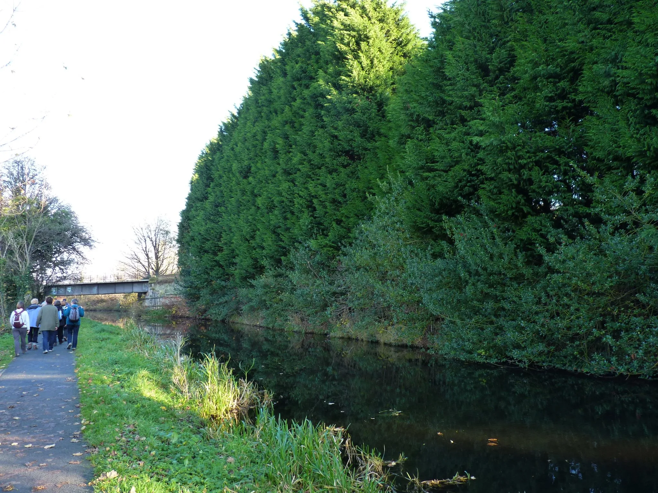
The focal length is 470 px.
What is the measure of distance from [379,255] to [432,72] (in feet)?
21.2

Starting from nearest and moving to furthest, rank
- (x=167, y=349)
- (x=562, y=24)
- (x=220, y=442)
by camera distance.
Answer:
(x=220, y=442) → (x=562, y=24) → (x=167, y=349)

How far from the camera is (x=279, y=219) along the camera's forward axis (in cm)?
2652

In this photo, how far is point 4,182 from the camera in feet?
96.0

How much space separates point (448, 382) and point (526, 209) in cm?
469

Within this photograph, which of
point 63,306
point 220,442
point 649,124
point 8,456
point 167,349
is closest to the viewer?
point 8,456

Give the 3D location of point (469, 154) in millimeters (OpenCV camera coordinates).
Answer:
(3886, -2551, 13039)

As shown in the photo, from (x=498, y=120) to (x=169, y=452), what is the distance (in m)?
9.78

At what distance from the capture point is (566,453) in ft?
21.4

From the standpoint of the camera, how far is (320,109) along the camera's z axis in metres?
24.1

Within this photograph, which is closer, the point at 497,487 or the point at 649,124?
the point at 497,487

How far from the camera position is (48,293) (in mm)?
37375

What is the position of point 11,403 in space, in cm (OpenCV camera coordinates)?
(-526, 261, 779)

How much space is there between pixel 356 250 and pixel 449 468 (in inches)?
524

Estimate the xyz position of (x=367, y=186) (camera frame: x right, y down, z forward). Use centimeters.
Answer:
(168, -264, 2075)

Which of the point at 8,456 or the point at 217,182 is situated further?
the point at 217,182

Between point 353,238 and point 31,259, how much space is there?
25.6m

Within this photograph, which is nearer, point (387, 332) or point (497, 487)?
point (497, 487)

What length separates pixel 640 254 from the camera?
9266 mm

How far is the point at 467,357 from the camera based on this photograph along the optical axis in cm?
1287

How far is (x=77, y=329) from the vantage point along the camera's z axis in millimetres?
15781

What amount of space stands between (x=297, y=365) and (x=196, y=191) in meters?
30.9

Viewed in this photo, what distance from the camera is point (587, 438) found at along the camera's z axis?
7117 mm
